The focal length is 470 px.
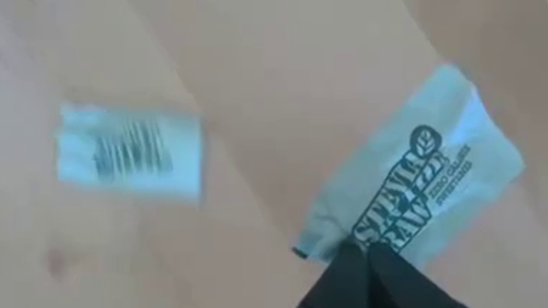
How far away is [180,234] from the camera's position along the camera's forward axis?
0.654 ft

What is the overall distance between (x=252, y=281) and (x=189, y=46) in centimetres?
10.2

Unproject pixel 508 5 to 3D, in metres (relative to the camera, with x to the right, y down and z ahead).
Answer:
(0.096, -0.061, 0.187)

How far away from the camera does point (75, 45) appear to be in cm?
20.2

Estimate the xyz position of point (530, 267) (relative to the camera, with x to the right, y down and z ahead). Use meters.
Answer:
(0.110, 0.048, 0.188)

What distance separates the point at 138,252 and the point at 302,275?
0.233 ft

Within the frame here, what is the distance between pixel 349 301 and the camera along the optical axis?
72mm

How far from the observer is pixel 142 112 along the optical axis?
20.0 cm

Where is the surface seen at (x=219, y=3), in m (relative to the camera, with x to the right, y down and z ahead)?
(-0.022, -0.061, 0.197)

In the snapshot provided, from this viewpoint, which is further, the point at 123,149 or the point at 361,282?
the point at 123,149

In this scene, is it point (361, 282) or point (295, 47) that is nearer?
point (361, 282)

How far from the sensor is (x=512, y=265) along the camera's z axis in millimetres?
188

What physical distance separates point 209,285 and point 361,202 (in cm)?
10.3

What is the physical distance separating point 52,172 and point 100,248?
0.124ft

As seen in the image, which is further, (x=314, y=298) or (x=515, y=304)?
(x=515, y=304)

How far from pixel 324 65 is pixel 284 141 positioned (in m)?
0.035

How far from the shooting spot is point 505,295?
18.8cm

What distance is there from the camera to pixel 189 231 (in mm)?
199

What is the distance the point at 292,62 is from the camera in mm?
195

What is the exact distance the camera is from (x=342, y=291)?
0.247ft

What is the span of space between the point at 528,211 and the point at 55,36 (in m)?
0.211
